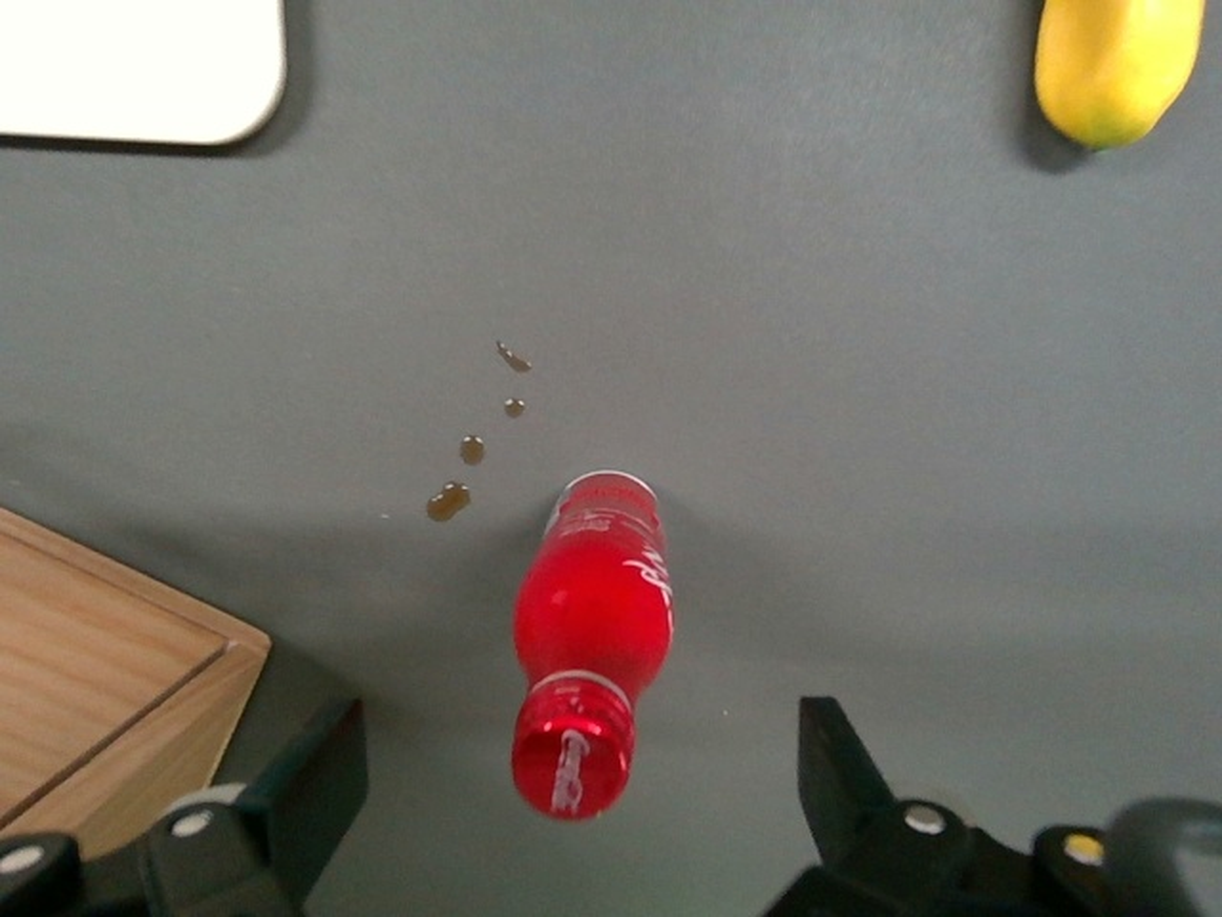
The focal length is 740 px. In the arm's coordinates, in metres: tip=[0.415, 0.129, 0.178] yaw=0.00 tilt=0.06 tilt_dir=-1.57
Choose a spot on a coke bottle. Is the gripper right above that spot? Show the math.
Coke bottle: at (592, 616)
Where the gripper would land: (579, 671)
Error right in the image ≈ 0.002 m
Error up in the image ≈ -0.002 m
Image right, in the arm's axes = (cos(yaw), sin(yaw)) = (cos(0.00), sin(0.00)) = (1.000, 0.000)
Image up, in the arm's axes = (-sin(yaw), cos(yaw)) = (0.000, 1.000)
Move = error right × image right + error up × image up = 0.002 × (1.000, 0.000) + (-0.002) × (0.000, 1.000) = (0.002, -0.002) m
Goal = tip + move = (0.415, 0.129) + (0.002, -0.002) = (0.417, 0.127) m
Length of the move = √(0.002² + (-0.002)²) = 0.003 m
Lined up (within 0.02 m)? 0.003 < 0.02, so yes
